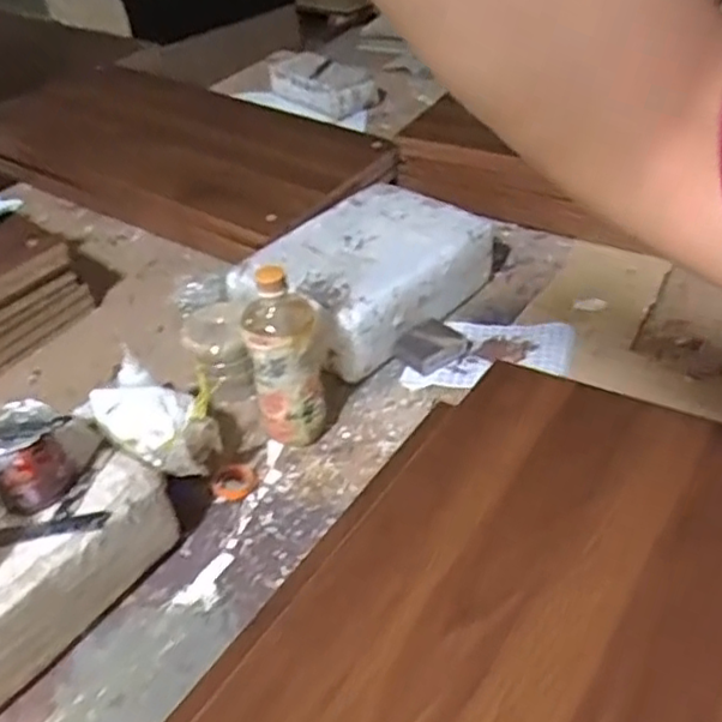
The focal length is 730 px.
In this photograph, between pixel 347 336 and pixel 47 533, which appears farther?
pixel 347 336

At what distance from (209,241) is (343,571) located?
653mm

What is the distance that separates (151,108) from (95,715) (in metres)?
1.076

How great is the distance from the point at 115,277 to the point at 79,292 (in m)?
0.104

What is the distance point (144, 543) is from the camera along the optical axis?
0.660 metres

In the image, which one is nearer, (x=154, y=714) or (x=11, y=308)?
(x=154, y=714)

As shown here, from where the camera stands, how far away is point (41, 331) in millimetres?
979

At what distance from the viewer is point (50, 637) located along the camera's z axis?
611 mm

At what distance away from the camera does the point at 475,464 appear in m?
0.670

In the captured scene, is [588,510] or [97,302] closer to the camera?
[588,510]

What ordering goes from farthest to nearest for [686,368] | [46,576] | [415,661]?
1. [686,368]
2. [46,576]
3. [415,661]

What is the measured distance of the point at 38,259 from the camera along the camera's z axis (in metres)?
0.915

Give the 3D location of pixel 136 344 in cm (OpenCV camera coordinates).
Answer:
(-30.2, -2.2, 98.6)

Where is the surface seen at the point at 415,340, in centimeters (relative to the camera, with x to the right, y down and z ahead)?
(6.8, -2.6, 91.2)

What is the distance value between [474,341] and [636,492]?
12.94 inches

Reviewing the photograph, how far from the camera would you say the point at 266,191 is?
107.0 cm

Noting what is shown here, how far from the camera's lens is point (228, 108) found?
4.377 feet

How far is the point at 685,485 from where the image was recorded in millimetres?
629

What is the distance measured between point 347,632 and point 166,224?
0.785 m

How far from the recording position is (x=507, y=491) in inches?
25.72

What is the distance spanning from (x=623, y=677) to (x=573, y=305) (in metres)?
0.544

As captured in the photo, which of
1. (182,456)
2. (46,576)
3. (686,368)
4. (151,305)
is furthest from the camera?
(151,305)

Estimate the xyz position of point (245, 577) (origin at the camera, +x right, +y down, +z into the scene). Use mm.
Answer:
(-108, 202, 685)
